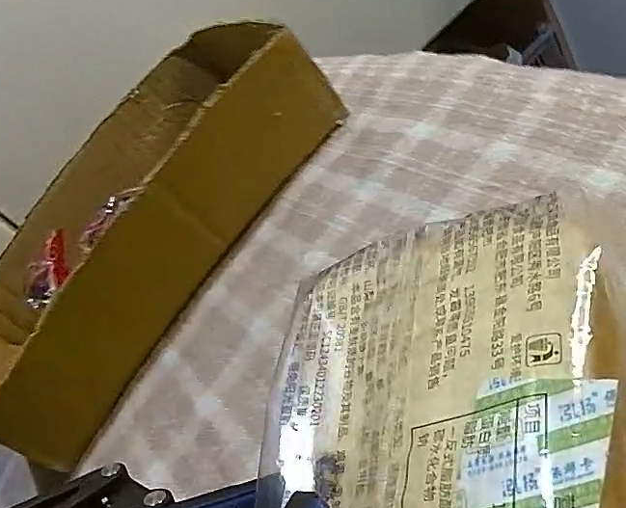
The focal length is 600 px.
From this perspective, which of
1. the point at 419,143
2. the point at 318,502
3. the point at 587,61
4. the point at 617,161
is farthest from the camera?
the point at 587,61

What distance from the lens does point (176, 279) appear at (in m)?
0.292

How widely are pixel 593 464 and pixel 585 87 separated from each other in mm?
186

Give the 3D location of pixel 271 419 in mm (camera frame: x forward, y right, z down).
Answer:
(146, -11, 41)

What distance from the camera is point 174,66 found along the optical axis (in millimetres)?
420

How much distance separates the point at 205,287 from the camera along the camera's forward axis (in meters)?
0.301

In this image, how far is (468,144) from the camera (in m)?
0.244

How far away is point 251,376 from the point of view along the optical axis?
23.9 cm

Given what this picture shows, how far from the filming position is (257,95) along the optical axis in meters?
0.286

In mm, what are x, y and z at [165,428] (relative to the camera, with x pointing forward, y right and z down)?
(255, -69, 74)

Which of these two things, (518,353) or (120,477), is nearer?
(518,353)

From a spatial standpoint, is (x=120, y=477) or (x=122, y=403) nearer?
(x=120, y=477)

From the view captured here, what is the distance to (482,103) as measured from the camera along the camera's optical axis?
0.838 ft

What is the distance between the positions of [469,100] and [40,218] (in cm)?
30.4

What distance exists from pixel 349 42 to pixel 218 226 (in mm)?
333

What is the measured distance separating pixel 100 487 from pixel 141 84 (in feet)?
1.075

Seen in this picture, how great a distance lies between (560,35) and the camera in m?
0.730

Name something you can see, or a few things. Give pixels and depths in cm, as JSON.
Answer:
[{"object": "cardboard box", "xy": [152, 249], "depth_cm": 27.9}, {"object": "snack packet", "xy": [461, 441], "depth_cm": 10.8}]
